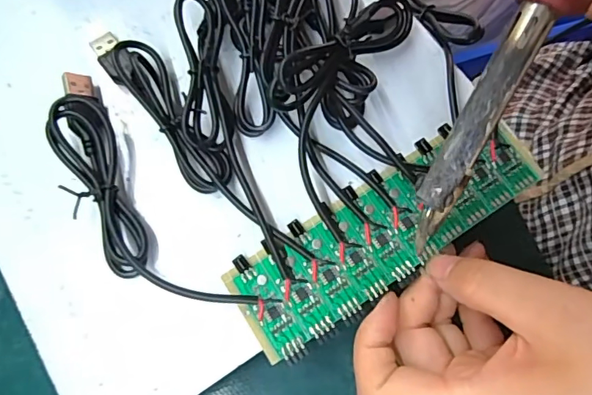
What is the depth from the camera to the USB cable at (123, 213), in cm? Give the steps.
Opposite edges: (66, 73), (265, 309)
Actual span parallel to the image plane ≈ 12.9 cm
Span in pixels = sqrt((265 - 66)^2 + (309 - 73)^2) = 309 px
Focal length ≈ 490 px
Distance from the camera = focal length * actual span / span in pixels = 490 * 12.9 / 309 = 20.5 cm
